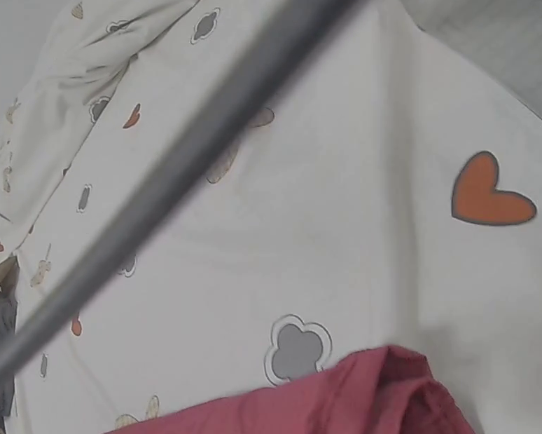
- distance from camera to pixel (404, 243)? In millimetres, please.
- Around 180 millimetres.
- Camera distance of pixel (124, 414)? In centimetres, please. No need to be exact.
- Around 28 centimetres.
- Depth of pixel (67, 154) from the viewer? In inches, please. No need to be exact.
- Around 23 inches.
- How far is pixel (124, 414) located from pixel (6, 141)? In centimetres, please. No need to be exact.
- Around 94 centimetres.
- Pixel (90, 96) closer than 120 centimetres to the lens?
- Yes.
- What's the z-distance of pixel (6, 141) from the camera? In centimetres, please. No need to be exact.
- Around 89 centimetres.
